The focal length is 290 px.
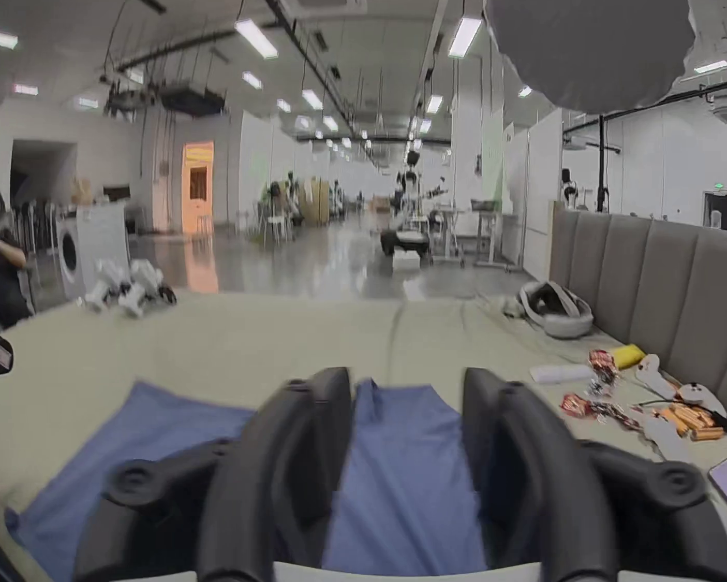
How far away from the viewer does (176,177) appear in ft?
21.030

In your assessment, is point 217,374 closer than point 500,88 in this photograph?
Yes

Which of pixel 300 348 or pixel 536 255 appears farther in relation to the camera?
pixel 536 255

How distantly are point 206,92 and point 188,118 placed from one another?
1.159 meters

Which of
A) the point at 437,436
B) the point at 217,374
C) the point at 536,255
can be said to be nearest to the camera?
the point at 437,436

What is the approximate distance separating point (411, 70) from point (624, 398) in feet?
26.521

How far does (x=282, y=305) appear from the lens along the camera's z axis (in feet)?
3.363

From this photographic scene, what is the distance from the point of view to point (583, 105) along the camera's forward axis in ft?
2.564

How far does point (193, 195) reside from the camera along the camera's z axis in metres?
6.641

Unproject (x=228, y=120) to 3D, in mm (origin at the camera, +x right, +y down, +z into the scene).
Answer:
(-3618, -4155, 6253)

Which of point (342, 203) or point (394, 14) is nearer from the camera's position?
point (394, 14)

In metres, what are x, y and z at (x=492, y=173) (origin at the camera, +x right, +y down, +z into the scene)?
(1.780, -1.619, 3.600)

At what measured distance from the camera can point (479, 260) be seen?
3.968 m

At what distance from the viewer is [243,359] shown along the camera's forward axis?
2.209ft

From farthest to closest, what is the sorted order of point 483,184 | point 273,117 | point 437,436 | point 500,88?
point 273,117, point 500,88, point 483,184, point 437,436

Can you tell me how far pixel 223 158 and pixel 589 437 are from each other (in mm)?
8086

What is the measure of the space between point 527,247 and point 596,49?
2789mm

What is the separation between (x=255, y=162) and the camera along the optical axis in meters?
6.703

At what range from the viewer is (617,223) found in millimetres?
600

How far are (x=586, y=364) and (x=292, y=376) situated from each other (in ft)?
2.197

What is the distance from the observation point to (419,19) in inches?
169.67

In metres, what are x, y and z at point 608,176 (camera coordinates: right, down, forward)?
(7.279, -3.253, 6.207)

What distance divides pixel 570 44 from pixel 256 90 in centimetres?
814.2
